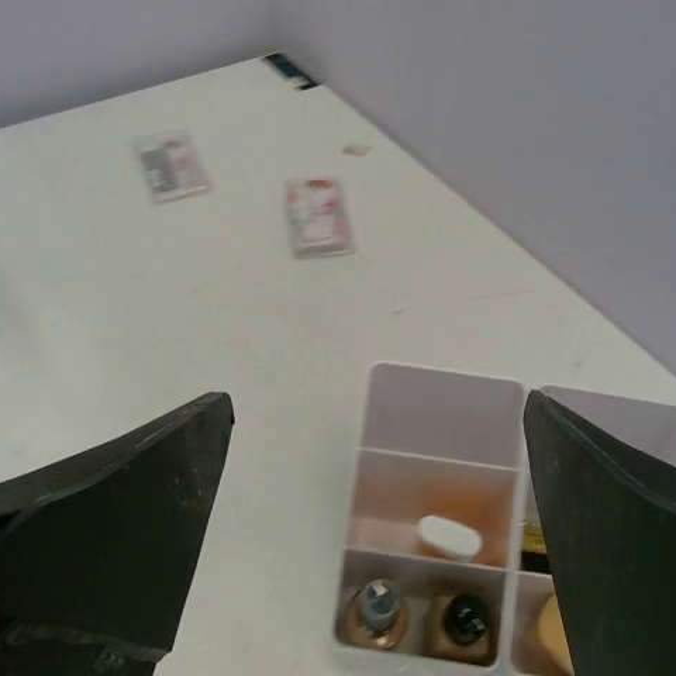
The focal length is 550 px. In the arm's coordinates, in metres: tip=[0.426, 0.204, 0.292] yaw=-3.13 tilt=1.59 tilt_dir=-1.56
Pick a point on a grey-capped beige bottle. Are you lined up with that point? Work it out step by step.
Grey-capped beige bottle: pixel (376, 618)
Spot straight below the gripper: (357, 597)
Gap right in the picture ≈ 0.010 m
Gap up in the picture ≈ -0.010 m
Picture right, in the arm's axes = (cos(yaw), sin(yaw)) = (cos(-3.13), sin(-3.13)) = (-1.000, -0.012)
Picture up, in the arm's axes = (-sin(yaw), cos(yaw)) = (0.012, -1.000)
Move = gap right · picture right + gap up · picture up = 0.010 · (-1.000, -0.012) + (-0.010) · (0.012, -1.000) = (-0.010, 0.010) m
Target = tip + move = (0.426, 0.204) + (-0.010, 0.010) = (0.416, 0.214) m
Length of the move = √((-0.010)² + 0.010²) = 0.014 m
Lined up (within 0.02 m)? 0.014 < 0.02, so yes
